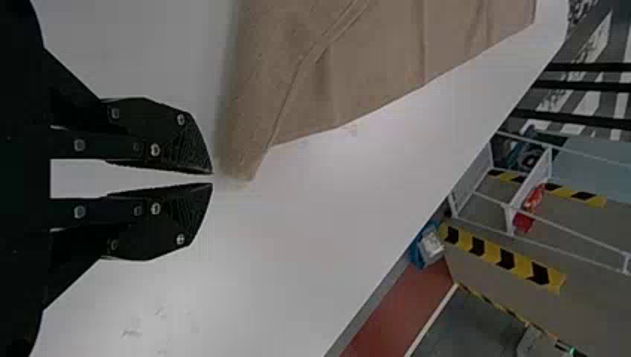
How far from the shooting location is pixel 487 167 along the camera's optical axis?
2476mm

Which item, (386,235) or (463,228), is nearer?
(386,235)

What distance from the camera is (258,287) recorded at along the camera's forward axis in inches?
16.29

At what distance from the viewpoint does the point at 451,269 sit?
273.1 centimetres

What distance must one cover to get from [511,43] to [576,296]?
1806mm

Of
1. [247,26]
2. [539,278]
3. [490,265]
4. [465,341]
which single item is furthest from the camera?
[465,341]

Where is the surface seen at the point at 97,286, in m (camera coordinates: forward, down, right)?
(0.294, 0.101, -0.205)

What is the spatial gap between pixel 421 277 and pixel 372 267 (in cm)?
213.8

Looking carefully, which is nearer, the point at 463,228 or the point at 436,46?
the point at 436,46

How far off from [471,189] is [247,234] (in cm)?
234.1

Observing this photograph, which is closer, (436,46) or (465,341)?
(436,46)

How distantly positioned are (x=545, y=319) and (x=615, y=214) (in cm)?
82.9

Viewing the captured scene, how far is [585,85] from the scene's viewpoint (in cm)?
209.3

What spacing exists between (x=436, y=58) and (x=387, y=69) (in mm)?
118

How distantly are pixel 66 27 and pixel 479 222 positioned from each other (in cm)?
247.1

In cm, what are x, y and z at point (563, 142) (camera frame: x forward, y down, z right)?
(246.5, -27.0, 187.1)

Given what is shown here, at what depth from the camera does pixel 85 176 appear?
26.6cm

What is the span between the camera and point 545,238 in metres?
2.03

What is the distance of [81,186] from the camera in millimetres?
266

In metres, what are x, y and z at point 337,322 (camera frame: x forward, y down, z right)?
(0.541, 0.244, 0.028)

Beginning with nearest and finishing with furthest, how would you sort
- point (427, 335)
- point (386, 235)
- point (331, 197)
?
point (331, 197) → point (386, 235) → point (427, 335)

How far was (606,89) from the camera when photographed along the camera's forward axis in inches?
80.64

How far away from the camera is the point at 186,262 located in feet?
1.13
